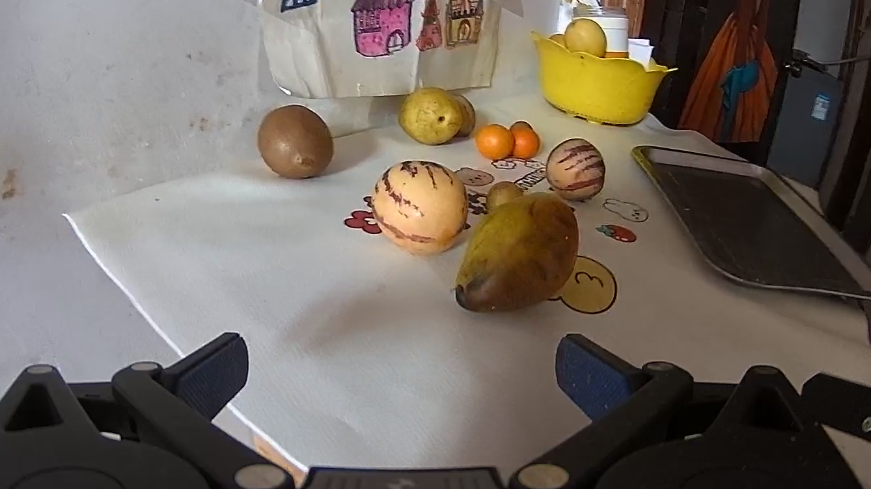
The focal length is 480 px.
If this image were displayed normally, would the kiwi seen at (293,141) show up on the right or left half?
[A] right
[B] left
B
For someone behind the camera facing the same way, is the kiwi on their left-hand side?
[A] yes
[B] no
A
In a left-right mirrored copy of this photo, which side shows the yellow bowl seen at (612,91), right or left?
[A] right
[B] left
B
